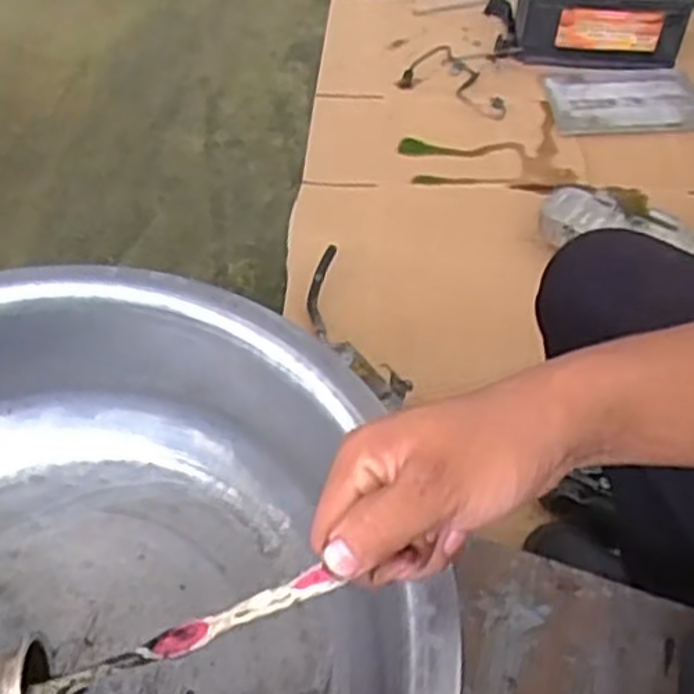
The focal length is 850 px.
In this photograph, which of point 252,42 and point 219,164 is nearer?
point 219,164

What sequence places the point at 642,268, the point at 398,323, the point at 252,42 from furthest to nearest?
the point at 252,42
the point at 398,323
the point at 642,268

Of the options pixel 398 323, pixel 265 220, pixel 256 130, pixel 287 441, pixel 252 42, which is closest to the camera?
pixel 287 441

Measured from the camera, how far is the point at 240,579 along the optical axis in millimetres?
619

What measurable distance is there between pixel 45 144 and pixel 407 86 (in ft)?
2.27

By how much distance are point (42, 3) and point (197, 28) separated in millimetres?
351

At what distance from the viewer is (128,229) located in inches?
53.46

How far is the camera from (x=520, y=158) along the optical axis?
148.3 centimetres

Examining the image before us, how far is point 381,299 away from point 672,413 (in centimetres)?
84.5

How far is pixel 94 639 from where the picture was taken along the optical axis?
0.60 metres

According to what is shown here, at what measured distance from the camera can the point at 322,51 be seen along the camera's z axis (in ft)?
5.64

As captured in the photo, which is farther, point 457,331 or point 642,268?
point 457,331

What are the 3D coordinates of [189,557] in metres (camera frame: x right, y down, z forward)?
(-0.116, 0.153, 0.627)

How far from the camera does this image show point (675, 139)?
151.6cm

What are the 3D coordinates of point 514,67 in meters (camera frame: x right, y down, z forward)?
(0.328, -0.550, 1.640)

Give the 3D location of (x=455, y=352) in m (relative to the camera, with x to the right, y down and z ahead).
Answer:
(0.145, 0.006, 1.149)

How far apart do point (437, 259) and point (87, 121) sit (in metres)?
0.73

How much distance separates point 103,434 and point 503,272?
0.80 m

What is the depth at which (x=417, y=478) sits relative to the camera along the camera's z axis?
0.35m

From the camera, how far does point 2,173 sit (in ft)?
4.72

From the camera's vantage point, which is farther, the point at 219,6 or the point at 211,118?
the point at 219,6

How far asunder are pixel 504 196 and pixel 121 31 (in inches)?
36.49

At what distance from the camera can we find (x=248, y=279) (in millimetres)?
1319
